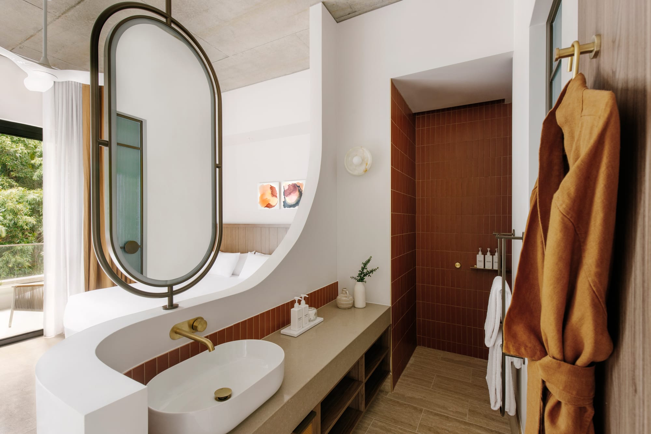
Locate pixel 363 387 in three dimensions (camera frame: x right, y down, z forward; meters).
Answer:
(0.24, 1.07, 1.99)

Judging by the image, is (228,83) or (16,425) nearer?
(16,425)

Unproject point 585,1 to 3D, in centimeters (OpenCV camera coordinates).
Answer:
(50, -42, 61)

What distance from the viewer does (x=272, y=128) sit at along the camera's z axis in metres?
3.73

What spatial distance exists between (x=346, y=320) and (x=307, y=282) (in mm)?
362

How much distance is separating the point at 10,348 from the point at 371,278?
11.7 feet

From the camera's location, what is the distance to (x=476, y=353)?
114 inches

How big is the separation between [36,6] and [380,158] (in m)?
2.81

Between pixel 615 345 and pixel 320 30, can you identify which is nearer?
pixel 615 345

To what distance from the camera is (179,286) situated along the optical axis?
1472 millimetres

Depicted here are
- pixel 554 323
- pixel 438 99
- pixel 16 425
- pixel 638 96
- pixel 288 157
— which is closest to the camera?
pixel 638 96

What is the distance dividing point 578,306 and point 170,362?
4.53ft

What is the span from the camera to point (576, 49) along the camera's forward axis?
57 centimetres

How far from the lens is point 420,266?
125 inches

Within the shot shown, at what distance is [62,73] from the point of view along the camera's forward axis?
2543mm

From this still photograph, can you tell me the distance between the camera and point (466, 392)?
234 cm

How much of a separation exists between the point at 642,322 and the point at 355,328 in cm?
167

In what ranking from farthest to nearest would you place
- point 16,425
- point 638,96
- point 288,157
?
point 288,157, point 16,425, point 638,96

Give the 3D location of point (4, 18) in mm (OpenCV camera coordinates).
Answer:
(-2524, -1559, 2494)

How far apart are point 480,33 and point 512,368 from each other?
211 cm

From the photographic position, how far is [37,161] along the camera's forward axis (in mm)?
3395

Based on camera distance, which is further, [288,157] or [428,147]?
[288,157]

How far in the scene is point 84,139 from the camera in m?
3.67
